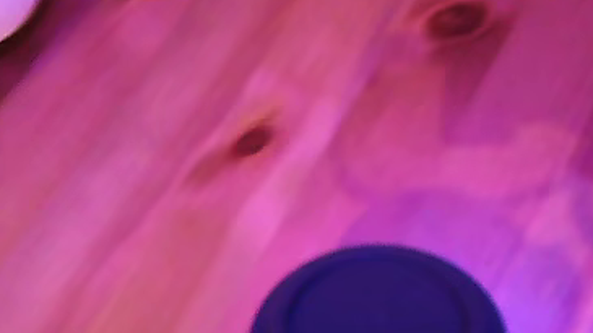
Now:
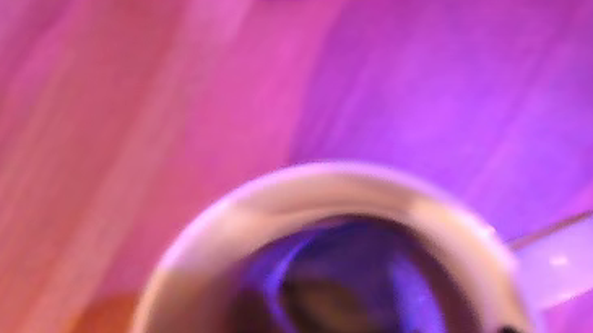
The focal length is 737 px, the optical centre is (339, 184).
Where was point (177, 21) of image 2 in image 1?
[225, 233]
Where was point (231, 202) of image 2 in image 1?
moved
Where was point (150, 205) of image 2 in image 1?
out of view
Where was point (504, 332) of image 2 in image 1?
on the gripper
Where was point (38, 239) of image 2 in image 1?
out of view
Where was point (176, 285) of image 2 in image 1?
out of view
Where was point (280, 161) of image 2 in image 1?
out of view
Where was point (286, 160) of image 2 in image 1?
out of view
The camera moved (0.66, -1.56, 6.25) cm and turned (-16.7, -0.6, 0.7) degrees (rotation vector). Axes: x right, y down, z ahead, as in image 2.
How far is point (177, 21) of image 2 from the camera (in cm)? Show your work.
In image 1: (225, 233)
Lens distortion: small
Corrected for the turn = (225, 233) rotated by (16.7, 0.6, -0.7) degrees = (230, 17)
Shift in x = 230 - 177 = 53 px
Pixels from centre = 230 - 339 = -109 px
Depth = (focal length × move right - pixels from centre × move ahead) / shift = (737 × 0.66 - (-109) × 6.25) / 53 = (486.42 - (-681.25)) / 53 = 1167.67 / 53 = 22.0 cm
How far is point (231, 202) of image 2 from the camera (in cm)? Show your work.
In image 1: it moved, so can't triangulate
Depth by eye ≈ 14.2 cm
